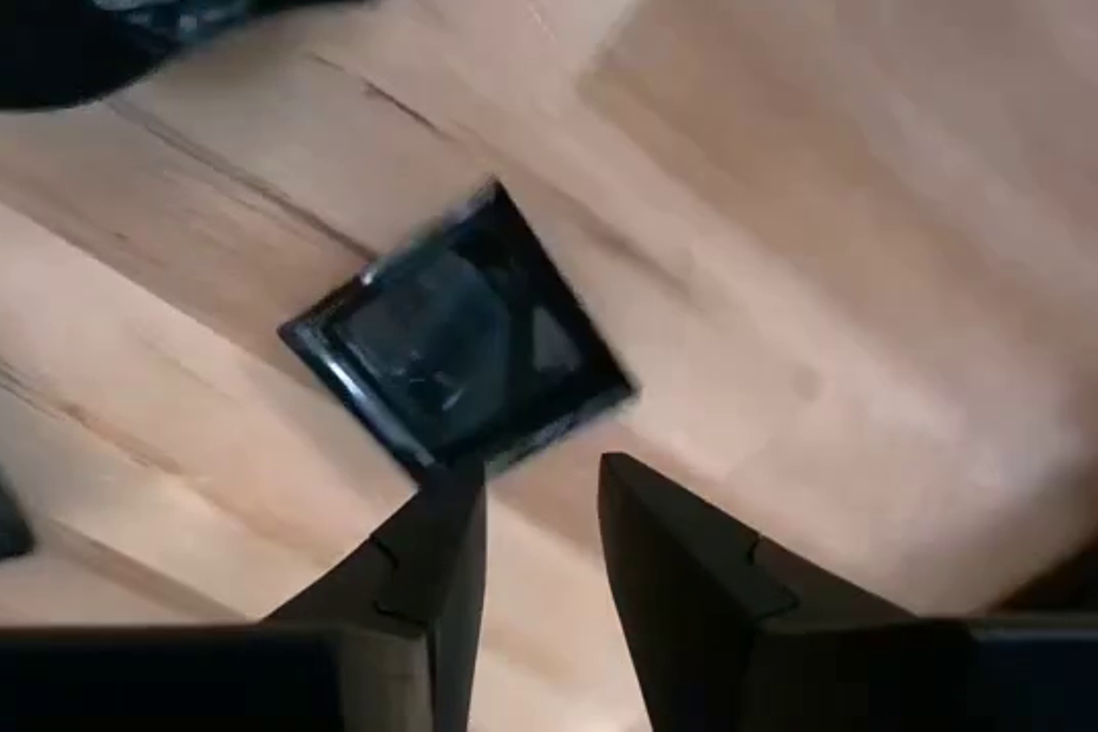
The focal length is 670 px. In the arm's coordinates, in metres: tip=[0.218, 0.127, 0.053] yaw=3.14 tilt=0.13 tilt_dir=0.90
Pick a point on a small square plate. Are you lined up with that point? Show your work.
Small square plate: pixel (455, 347)
Where the gripper would land: (553, 337)
Offset right in the picture ≈ -0.023 m
Offset up in the picture ≈ -0.003 m
Picture right, in the arm's axes = (cos(yaw), sin(yaw)) = (cos(3.14), sin(3.14)) = (-1.000, 0.002)
Picture up, in the arm's axes = (-sin(yaw), cos(yaw)) = (-0.002, -1.000)
Move = offset right · picture right + offset up · picture up = -0.023 · (-1.000, 0.002) + (-0.003) · (-0.002, -1.000) = (0.023, 0.003) m
Target = tip + move = (0.218, 0.127) + (0.023, 0.003) = (0.241, 0.130) m
Distance to move = √(0.023² + 0.003²) = 0.023 m
Lined up (within 0.02 m)? 0.023 ≥ 0.02, so no
